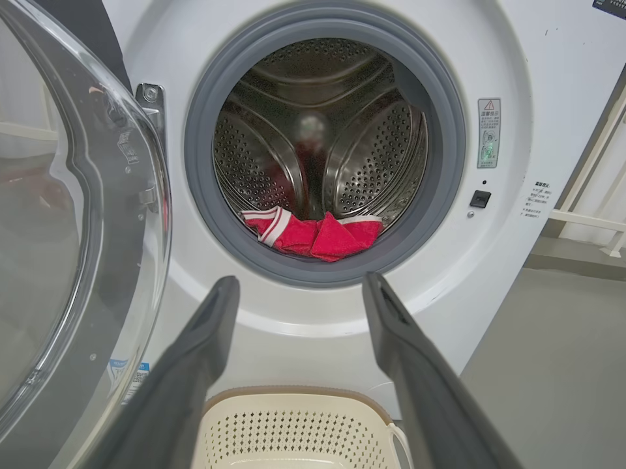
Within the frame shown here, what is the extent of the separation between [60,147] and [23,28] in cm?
7.2

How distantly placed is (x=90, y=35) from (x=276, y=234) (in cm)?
30.2

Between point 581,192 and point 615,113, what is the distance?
0.320 m

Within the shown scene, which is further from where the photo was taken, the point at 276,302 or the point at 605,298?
the point at 605,298

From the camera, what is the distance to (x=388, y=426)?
0.452 metres

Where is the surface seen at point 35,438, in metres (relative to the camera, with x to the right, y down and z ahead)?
(-0.203, 0.150, 0.226)

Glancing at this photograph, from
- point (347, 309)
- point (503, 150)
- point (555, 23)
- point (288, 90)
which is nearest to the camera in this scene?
point (555, 23)

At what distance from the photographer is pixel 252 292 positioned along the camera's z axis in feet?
1.471

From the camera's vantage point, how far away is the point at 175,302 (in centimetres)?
42.4

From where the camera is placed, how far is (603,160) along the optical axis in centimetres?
116.3

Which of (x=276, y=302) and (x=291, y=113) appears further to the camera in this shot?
(x=291, y=113)

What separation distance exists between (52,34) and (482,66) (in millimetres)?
364

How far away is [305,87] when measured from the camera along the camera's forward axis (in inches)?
23.59

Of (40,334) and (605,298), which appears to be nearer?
(40,334)

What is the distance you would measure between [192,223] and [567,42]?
0.447 metres

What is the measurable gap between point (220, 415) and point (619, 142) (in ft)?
5.009

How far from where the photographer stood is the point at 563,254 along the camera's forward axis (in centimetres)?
129.8

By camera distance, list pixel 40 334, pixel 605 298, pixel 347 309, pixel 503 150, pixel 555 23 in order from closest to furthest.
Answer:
1. pixel 40 334
2. pixel 555 23
3. pixel 503 150
4. pixel 347 309
5. pixel 605 298

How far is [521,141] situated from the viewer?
36.1cm

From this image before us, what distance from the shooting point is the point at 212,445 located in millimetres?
470

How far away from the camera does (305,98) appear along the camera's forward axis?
612 millimetres

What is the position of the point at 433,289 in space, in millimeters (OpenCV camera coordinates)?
(169, 77, 458)

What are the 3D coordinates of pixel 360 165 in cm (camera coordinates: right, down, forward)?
(10.3, -15.2, 70.6)
